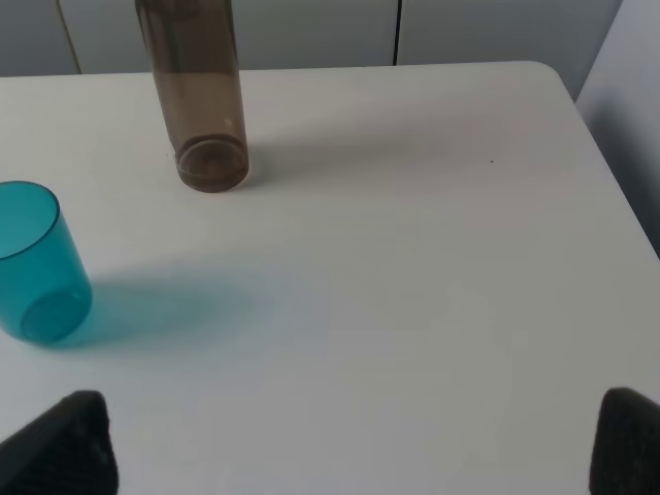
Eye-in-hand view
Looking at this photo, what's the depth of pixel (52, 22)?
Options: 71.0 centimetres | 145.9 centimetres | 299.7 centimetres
71.0 centimetres
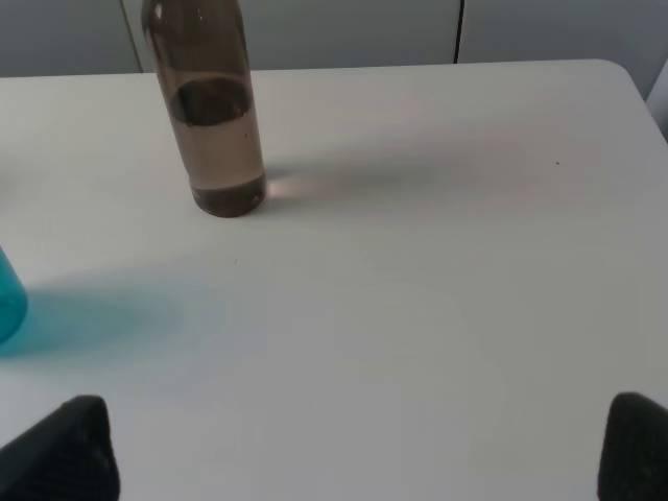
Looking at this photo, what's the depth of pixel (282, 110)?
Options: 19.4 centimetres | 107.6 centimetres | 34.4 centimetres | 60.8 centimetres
60.8 centimetres
